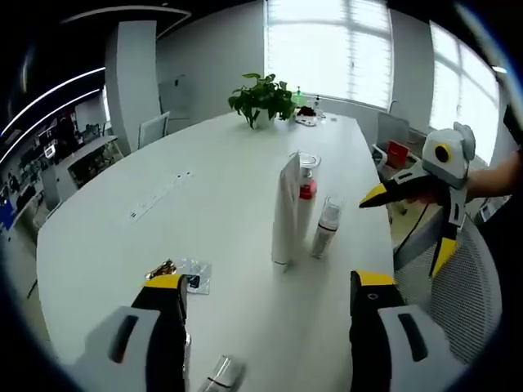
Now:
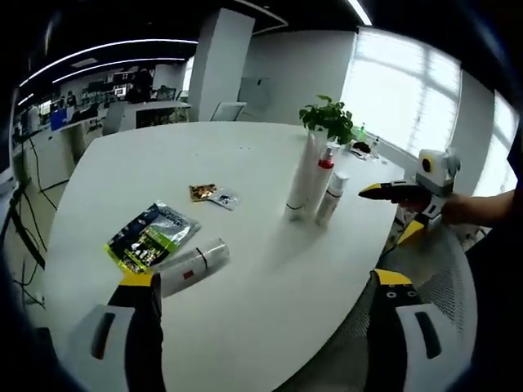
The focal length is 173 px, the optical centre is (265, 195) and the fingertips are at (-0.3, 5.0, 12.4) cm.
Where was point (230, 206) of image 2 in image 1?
[203, 289]
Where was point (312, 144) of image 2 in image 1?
[286, 180]
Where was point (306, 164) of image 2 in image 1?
[284, 207]
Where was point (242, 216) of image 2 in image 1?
[225, 298]
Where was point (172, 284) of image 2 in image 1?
out of view
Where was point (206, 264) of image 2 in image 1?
[225, 386]
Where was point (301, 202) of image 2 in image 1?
[289, 252]
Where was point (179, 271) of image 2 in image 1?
out of view
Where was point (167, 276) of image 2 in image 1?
out of view
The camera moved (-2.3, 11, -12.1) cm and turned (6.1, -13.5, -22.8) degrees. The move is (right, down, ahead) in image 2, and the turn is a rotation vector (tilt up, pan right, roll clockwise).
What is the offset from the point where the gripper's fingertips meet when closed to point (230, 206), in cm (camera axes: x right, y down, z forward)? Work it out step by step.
Match in image 1: (203, 289)
Lens distortion: too large to triangulate
Depth: about 36.2 cm
Right of the camera: about -7.6 cm
Down from the camera: about 2.3 cm
From the fingertips = (right, down, depth) - fingertips = (-7.6, 2.3, 36.2) - (-0.3, 5.0, 12.4) = (-7.3, -2.7, 23.8) cm
Between the fingers? no
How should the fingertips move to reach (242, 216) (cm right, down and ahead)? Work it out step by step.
Match in image 1: (225, 298)
Lens distortion: too large to triangulate
Depth: about 34.3 cm
Right of the camera: about -4.7 cm
Down from the camera: about 4.3 cm
From the fingertips = (right, down, depth) - fingertips = (-4.7, 4.3, 34.3) - (-0.3, 5.0, 12.4) = (-4.4, -0.7, 21.9) cm
Between the fingers? no
